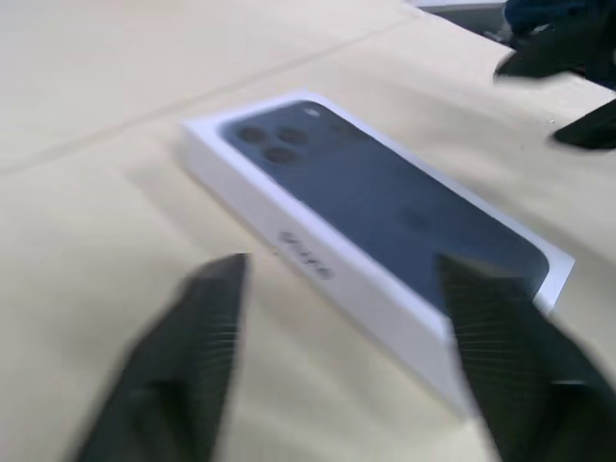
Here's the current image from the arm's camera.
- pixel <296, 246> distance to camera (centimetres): 16.3
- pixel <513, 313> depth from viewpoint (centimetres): 7.0
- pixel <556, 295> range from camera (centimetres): 16.1
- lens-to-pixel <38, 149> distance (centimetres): 18.6
